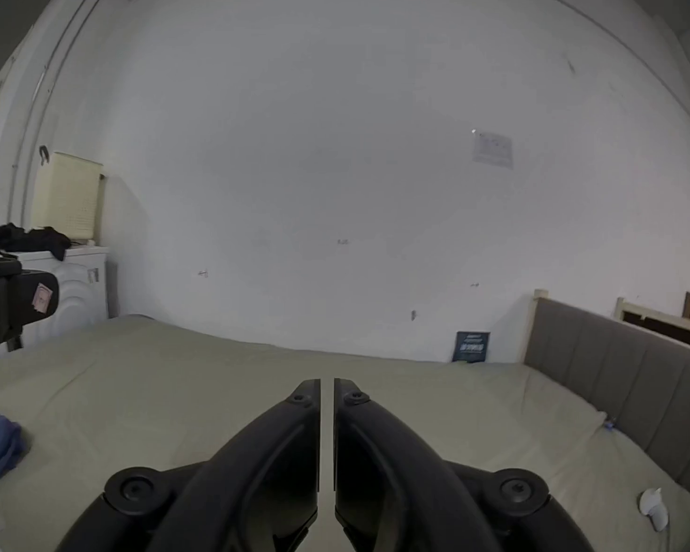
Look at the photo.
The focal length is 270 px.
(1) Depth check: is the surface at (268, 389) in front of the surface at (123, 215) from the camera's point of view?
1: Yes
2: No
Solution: 1
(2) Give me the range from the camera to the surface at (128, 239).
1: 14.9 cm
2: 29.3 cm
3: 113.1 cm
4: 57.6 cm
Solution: 3
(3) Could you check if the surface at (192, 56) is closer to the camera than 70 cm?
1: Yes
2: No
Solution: 2
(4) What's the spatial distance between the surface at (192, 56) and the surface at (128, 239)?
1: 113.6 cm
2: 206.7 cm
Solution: 1
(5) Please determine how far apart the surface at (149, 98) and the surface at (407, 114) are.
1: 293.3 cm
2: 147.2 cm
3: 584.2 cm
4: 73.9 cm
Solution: 2
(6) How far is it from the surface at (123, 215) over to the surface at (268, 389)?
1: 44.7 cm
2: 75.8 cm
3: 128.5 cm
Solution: 3
